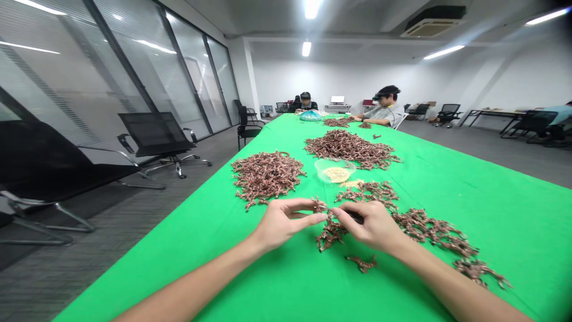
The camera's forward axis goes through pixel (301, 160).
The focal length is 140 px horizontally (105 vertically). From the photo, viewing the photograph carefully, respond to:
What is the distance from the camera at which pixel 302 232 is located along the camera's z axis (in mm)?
303

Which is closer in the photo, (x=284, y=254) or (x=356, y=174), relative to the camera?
(x=284, y=254)

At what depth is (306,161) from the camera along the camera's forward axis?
634 mm

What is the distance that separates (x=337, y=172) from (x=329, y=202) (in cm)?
16.0

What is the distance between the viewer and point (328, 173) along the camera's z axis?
0.52 m

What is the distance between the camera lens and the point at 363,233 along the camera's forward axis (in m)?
0.21

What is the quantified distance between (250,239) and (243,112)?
255.2 centimetres

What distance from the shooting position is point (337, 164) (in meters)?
0.60

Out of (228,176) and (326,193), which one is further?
(228,176)

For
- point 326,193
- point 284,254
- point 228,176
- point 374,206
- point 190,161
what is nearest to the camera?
point 374,206

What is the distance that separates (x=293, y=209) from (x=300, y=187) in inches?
7.24

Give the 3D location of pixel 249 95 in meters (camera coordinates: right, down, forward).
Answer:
(-1.575, -2.588, 4.272)

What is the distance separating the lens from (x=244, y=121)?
89.07 inches

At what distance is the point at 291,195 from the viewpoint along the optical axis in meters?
0.42

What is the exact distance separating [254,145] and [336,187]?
604mm

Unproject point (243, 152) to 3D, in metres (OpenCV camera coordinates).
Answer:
(-0.298, -0.052, 0.729)

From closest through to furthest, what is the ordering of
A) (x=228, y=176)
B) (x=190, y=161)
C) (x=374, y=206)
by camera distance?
(x=374, y=206) < (x=228, y=176) < (x=190, y=161)

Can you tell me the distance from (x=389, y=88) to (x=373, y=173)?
1723 mm

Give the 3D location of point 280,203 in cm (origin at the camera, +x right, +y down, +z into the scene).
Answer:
(-3.7, 10.1, 24.5)

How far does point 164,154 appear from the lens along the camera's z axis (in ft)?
5.72

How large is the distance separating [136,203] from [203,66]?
253.55 inches

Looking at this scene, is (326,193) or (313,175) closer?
(326,193)

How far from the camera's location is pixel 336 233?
29.4cm
